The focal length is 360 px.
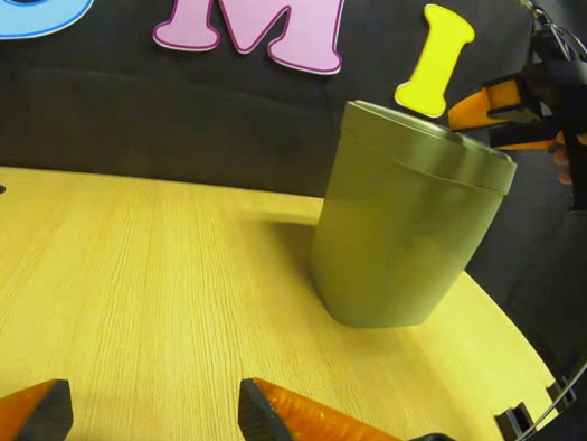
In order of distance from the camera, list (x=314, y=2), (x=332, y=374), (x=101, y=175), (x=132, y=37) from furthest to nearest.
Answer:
(x=101, y=175) > (x=314, y=2) > (x=132, y=37) > (x=332, y=374)

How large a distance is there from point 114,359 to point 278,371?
185 millimetres

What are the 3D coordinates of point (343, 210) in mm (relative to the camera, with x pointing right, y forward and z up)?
(71, 497, 15)

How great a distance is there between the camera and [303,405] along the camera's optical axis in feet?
0.417

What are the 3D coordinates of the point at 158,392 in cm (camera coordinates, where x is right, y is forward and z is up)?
(-11.8, 29.5, -19.2)

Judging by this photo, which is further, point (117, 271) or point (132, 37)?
point (132, 37)

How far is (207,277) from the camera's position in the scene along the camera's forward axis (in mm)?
499

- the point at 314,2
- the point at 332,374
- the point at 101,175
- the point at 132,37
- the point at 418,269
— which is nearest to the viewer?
the point at 332,374

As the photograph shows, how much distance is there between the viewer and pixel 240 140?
0.706 meters

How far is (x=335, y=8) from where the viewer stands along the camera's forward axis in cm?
57.6

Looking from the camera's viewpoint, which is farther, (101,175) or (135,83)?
(101,175)

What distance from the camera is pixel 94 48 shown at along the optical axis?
1.611 feet

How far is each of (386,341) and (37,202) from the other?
0.655 m

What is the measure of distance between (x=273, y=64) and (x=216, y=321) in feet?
1.683

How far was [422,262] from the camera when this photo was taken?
444 millimetres

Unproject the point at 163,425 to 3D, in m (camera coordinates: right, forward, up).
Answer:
(-0.100, 0.264, -0.215)

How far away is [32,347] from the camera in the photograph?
10.77 inches

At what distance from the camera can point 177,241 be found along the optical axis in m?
0.560

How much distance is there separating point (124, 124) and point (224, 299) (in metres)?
0.429

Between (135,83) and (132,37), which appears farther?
(135,83)

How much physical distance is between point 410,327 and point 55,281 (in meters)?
0.540

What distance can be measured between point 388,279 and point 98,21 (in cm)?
63.7

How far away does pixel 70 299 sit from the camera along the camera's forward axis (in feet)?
1.179
